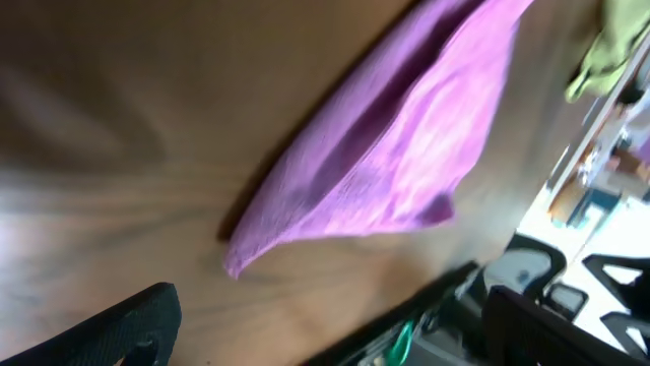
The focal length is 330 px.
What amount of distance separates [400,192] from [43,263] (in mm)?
230

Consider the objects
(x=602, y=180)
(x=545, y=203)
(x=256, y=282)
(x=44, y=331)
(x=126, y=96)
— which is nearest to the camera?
(x=126, y=96)

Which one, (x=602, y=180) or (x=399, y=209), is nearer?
(x=399, y=209)

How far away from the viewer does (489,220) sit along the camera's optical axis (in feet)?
2.104

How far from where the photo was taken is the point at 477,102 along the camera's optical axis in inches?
10.93

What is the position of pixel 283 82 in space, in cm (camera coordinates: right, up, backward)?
(-2.1, 4.8, -15.7)

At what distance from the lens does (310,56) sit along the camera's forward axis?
16.1 centimetres

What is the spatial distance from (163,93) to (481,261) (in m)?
0.860

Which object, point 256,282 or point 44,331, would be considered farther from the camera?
point 256,282

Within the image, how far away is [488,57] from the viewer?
0.811 feet

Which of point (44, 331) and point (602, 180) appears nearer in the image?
point (44, 331)

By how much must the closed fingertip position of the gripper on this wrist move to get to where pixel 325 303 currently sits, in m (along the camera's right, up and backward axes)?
(-0.001, -0.078, -0.213)

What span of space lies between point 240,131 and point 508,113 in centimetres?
37.5

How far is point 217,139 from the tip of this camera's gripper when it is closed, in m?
0.089

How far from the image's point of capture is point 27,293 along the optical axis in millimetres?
123

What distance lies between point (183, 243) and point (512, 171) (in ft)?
1.893

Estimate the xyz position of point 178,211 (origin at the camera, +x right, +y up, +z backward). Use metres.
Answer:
(-0.069, -0.013, -0.151)

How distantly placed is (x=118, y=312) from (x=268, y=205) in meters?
0.096

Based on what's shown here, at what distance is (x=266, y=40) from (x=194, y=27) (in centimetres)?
3.2

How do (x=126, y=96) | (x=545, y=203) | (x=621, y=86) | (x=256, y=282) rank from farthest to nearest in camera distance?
(x=545, y=203) > (x=621, y=86) > (x=256, y=282) > (x=126, y=96)

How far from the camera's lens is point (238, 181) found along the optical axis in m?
0.167

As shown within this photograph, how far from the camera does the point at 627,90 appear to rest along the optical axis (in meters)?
1.133

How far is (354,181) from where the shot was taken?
0.726 feet

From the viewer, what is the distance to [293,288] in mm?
254

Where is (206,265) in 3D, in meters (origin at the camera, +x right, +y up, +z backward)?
(-0.066, -0.045, -0.180)

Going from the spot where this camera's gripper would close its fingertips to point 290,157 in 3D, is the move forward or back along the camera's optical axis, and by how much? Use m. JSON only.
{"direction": "forward", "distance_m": 0.074}

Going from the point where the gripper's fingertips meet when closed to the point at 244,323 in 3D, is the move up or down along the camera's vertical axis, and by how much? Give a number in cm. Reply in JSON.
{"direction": "down", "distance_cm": 6.5}
